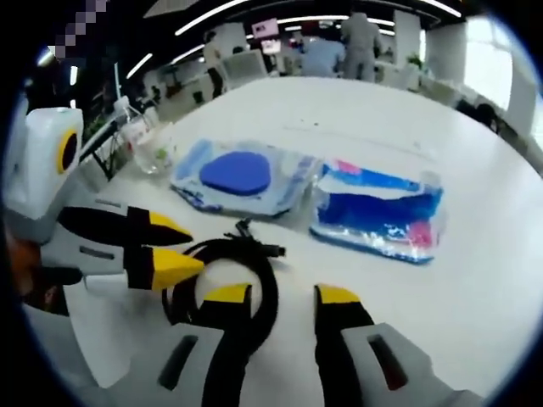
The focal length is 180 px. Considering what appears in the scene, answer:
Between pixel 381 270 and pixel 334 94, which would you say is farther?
pixel 334 94

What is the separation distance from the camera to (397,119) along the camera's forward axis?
0.317 m

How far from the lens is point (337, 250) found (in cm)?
15.6

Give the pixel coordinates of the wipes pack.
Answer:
(242, 175)

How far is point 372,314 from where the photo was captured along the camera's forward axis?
112 mm

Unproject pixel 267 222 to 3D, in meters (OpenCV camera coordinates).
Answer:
(-0.012, 0.016, 0.187)

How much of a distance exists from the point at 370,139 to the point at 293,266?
251 millimetres

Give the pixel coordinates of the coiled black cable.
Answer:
(222, 275)

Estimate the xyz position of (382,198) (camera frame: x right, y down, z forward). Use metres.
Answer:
(0.082, -0.006, 0.128)

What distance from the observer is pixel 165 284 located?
0.102m

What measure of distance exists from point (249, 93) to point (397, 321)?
74.8cm

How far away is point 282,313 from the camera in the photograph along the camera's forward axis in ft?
0.415

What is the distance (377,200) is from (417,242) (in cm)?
6.4

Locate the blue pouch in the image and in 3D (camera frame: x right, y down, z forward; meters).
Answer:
[382, 217], at (0.096, 0.010, 0.148)

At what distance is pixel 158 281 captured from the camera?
9.5 centimetres

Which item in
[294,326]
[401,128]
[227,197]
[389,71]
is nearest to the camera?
[294,326]

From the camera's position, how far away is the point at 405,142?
9.97 inches

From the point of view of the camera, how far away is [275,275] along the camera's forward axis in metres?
0.149

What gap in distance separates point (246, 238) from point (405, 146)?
0.300 m

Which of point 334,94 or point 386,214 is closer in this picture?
point 386,214
